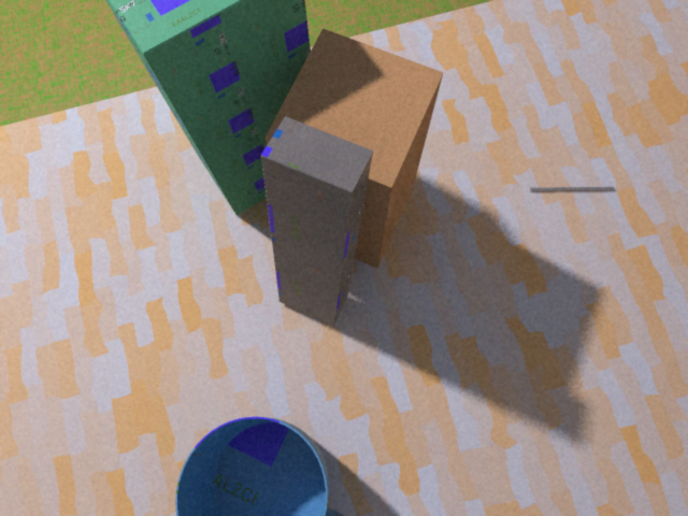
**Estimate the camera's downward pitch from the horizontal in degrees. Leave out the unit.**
74

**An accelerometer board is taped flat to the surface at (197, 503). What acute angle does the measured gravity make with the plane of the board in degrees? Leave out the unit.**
2

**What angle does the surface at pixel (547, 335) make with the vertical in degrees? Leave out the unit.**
90

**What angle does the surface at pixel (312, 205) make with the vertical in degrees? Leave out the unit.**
11

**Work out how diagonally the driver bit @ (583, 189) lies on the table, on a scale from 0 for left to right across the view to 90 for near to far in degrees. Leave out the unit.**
0

